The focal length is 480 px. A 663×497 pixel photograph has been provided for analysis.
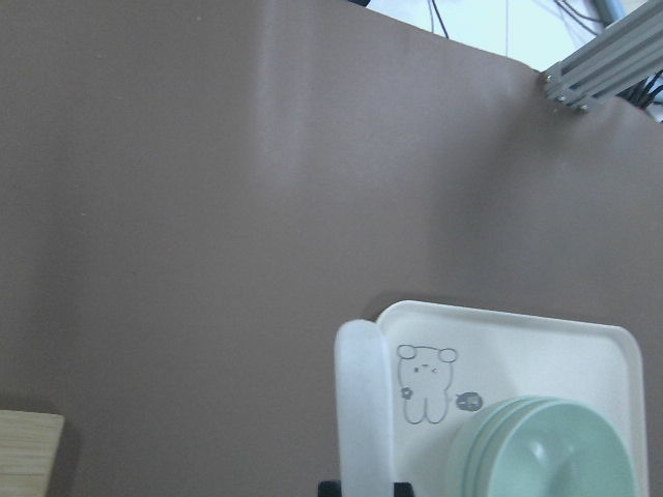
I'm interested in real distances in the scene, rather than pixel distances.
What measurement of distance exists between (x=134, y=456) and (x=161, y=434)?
0.068ft

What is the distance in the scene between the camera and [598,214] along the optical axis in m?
0.529

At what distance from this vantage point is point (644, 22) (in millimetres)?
416

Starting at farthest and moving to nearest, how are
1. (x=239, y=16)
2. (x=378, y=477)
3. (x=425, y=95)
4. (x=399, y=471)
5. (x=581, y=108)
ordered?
(x=581, y=108), (x=425, y=95), (x=239, y=16), (x=399, y=471), (x=378, y=477)

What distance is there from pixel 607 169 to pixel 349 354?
1.556 ft

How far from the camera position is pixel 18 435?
0.937 feet

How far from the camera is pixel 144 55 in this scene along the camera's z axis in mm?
376

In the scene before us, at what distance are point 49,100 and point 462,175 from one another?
354mm

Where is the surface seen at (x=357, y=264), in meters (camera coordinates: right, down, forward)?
(0.022, 0.011, 0.409)

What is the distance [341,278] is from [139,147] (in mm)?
186

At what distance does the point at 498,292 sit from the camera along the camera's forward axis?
1.505ft

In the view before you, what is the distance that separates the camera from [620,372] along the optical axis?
49.5 cm

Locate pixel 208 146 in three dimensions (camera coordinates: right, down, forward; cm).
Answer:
(-9.7, -8.3, 38.1)

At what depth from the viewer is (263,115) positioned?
40.3 cm

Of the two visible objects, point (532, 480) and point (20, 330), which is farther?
point (532, 480)

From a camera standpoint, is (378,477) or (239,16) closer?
(378,477)

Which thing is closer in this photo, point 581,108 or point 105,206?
point 105,206

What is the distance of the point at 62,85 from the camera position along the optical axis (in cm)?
34.9

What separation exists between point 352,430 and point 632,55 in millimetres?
449

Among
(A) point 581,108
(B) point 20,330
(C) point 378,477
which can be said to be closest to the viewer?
(C) point 378,477

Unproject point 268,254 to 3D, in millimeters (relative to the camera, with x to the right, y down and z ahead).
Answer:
(-50, 2, 382)

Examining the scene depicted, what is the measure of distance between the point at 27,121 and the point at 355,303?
0.277m

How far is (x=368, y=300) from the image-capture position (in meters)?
0.406
